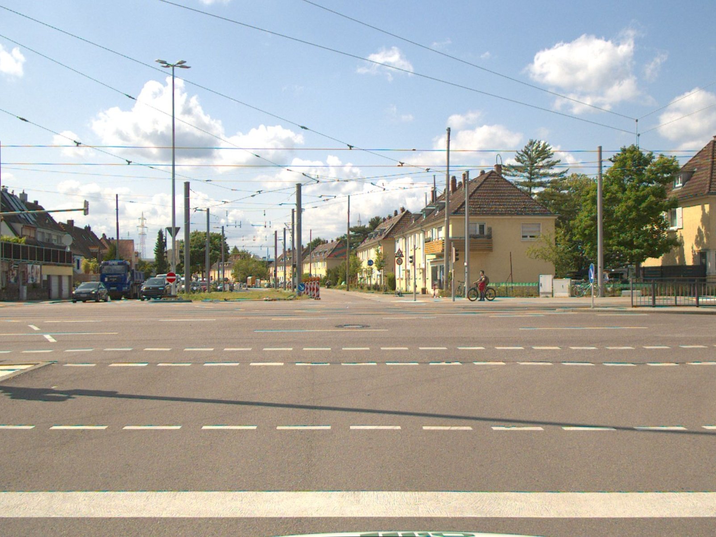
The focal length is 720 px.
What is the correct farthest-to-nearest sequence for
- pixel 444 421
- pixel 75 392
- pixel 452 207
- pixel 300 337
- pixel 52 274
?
1. pixel 52 274
2. pixel 452 207
3. pixel 300 337
4. pixel 75 392
5. pixel 444 421

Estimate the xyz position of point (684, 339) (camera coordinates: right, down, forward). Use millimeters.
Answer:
(6465, 1341, 14162)

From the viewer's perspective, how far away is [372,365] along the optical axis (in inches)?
433

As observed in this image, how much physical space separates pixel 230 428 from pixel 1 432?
204cm

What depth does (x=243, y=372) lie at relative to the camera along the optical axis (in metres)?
10.4

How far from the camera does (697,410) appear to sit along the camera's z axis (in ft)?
26.1

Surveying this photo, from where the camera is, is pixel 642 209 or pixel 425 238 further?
pixel 425 238

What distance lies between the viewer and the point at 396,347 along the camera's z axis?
13.1 m

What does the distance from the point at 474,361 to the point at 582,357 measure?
1.97 m

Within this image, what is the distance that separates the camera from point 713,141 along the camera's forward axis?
49.4 m

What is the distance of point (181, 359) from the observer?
1168 centimetres

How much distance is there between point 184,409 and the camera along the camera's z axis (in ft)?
25.7

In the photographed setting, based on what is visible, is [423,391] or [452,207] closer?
[423,391]

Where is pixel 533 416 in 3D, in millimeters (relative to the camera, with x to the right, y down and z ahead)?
(1835, 1473, 7518)

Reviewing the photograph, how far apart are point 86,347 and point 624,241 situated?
39537 mm

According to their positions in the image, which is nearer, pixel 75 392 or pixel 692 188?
pixel 75 392

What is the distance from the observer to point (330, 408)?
310 inches

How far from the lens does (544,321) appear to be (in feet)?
58.3

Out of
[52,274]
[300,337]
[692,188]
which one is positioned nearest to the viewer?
[300,337]

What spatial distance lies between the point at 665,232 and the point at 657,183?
8.22m

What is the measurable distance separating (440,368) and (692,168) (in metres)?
45.1

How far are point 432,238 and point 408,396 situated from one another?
58.8m

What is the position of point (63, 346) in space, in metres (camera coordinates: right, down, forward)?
(-5.54, 1.39, 13.79)
